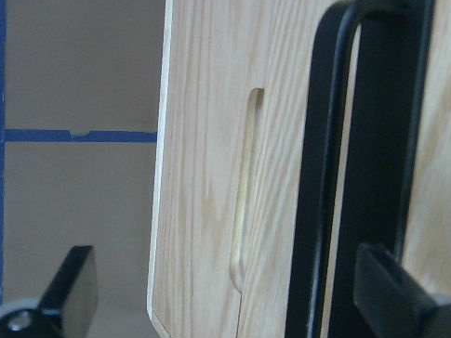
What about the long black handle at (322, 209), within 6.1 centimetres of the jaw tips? Yes
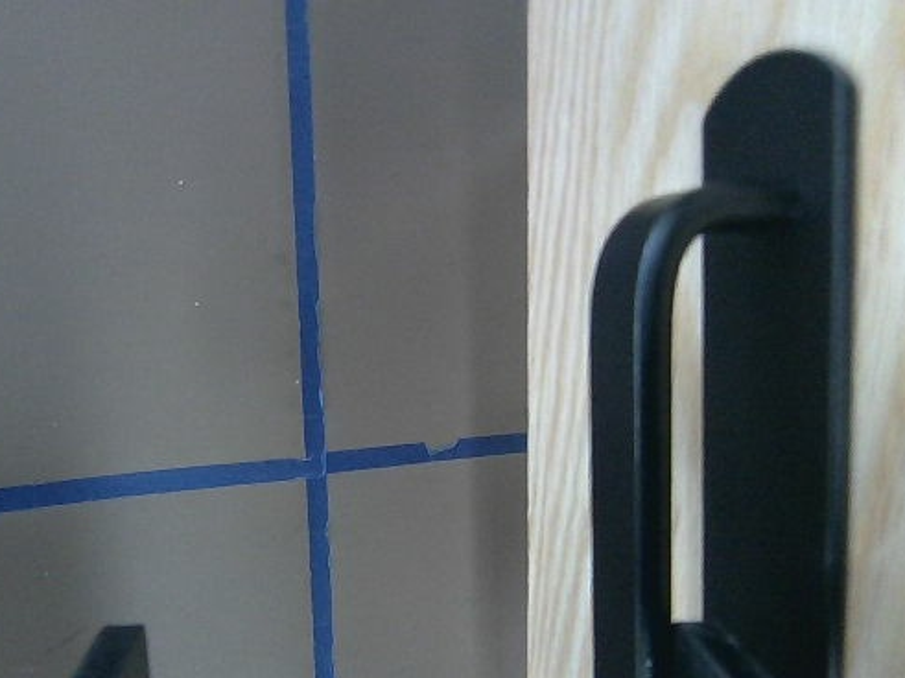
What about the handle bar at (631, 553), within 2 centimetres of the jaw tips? No
